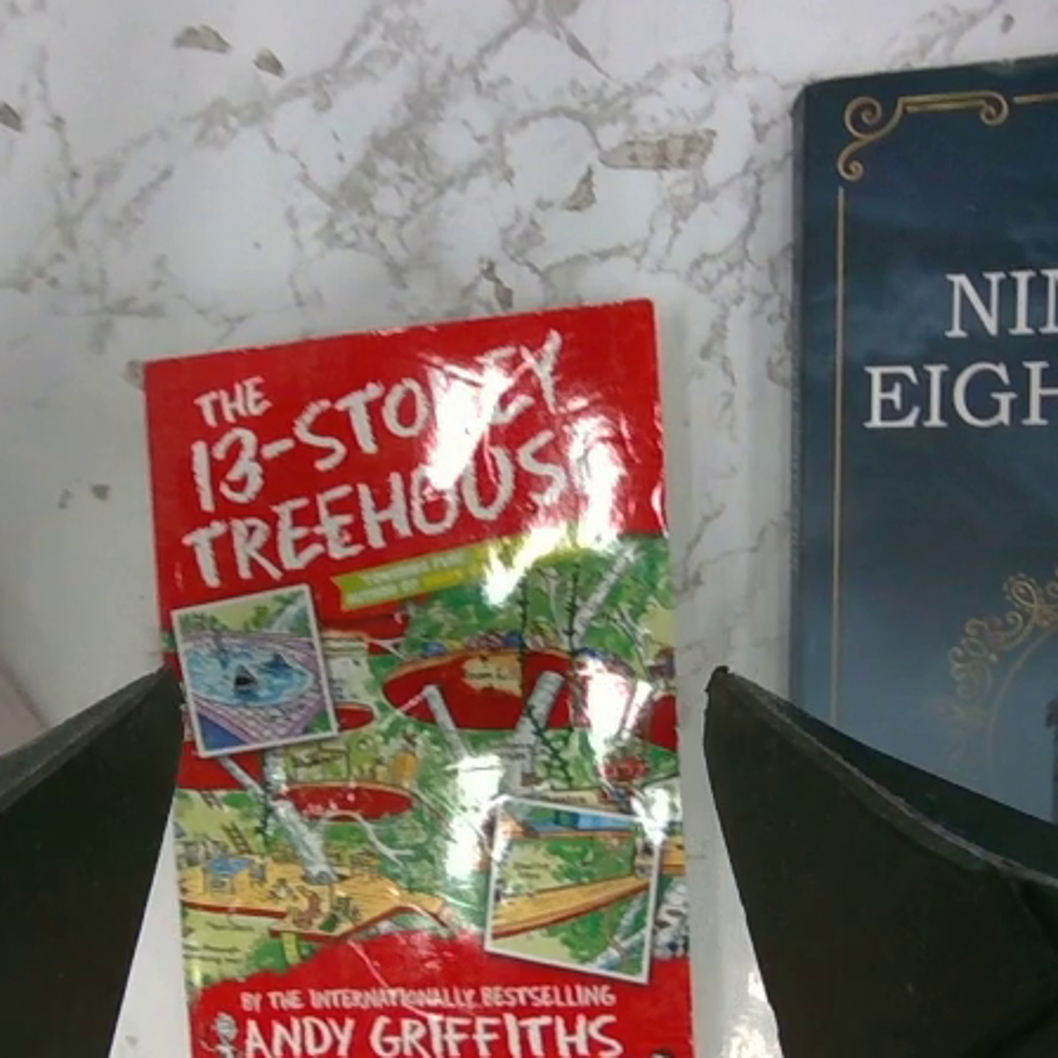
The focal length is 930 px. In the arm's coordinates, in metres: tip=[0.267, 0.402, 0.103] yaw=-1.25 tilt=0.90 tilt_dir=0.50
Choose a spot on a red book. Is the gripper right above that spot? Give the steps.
Red book: pixel (421, 709)
Going straight down, the gripper lands at: (507, 660)
Offset right in the picture ≈ -0.021 m
Offset up in the picture ≈ -0.012 m
Picture right, in the arm's axes = (cos(yaw), sin(yaw)) = (cos(-1.25), sin(-1.25)) = (0.315, -0.949)
Picture up, in the arm's axes = (-sin(yaw), cos(yaw)) = (0.949, 0.315)
Move = offset right * picture right + offset up * picture up = -0.021 * (0.315, -0.949) + (-0.012) * (0.949, 0.315) = (-0.018, 0.016) m
New position = tip + move = (0.267, 0.402) + (-0.018, 0.016) = (0.249, 0.418) m
Length of the move = sqrt((-0.018)^2 + 0.016^2) = 0.024 m
Lined up (within 0.02 m)? 0.024 >= 0.02, so no
